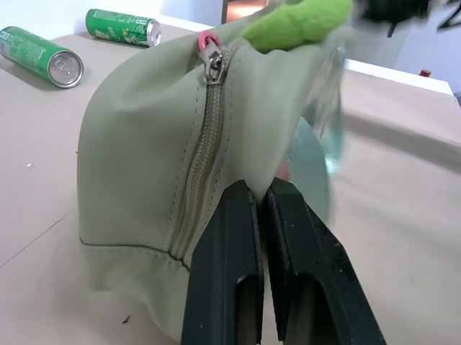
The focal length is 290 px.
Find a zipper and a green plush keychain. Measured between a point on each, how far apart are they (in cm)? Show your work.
Zipper: pixel (217, 55), depth ~ 11.0 cm
Green plush keychain: pixel (290, 26), depth ~ 11.5 cm
Offset across the image ~ 3.3 cm
Depth offset = 11.5 - 11.0 = 0.5 cm
Straight-line distance = sqrt(offset across the image**2 + depth offset**2) = sqrt(3.3**2 + 0.5**2) = 3.3 cm
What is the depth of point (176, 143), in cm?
10.9
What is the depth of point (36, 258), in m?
0.204
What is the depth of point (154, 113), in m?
0.108
